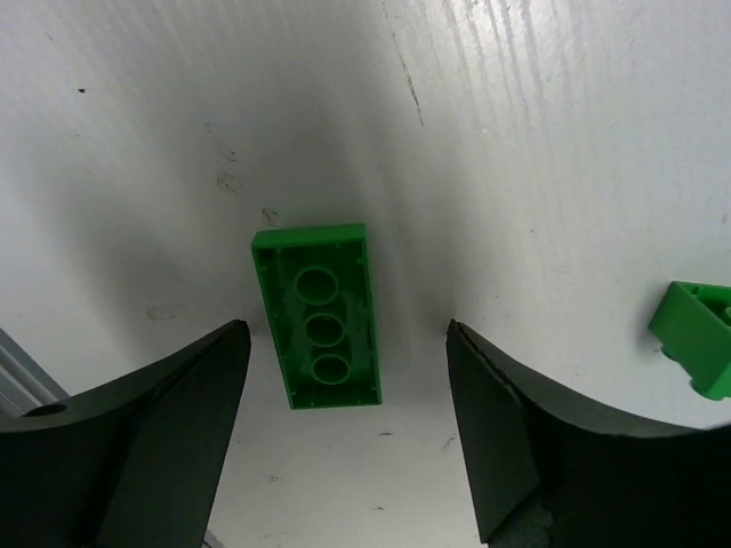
Question: How far is the table at (548, 137) from me, looking through this camera? No need to be exact.
Answer: Close to 12 centimetres.

Question: What's the distance to the green brick at (316, 316) from the camera position? No need to be exact.
Answer: 14 centimetres.

Question: Need the camera-distance difference: the point at (61, 267) minus the point at (112, 26). No need to be exact.
Answer: The point at (61, 267) is 4 centimetres farther back.

